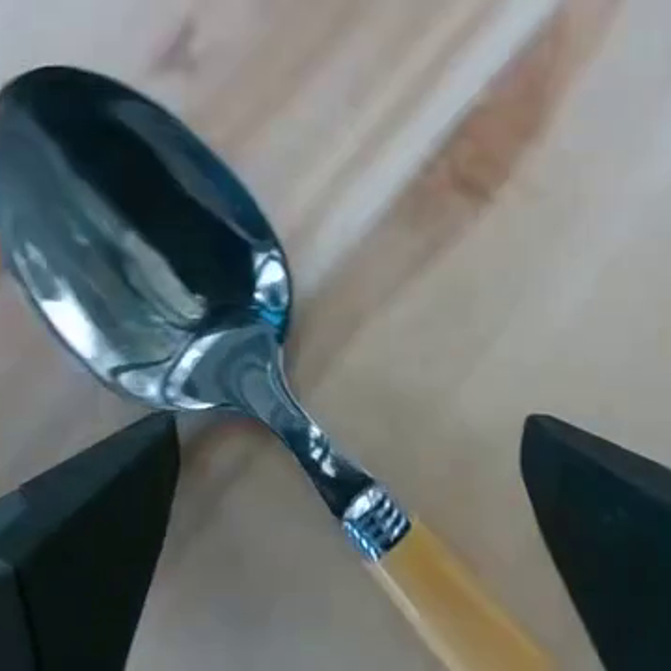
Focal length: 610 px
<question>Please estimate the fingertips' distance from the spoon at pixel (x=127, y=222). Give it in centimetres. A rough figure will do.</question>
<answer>6 centimetres</answer>
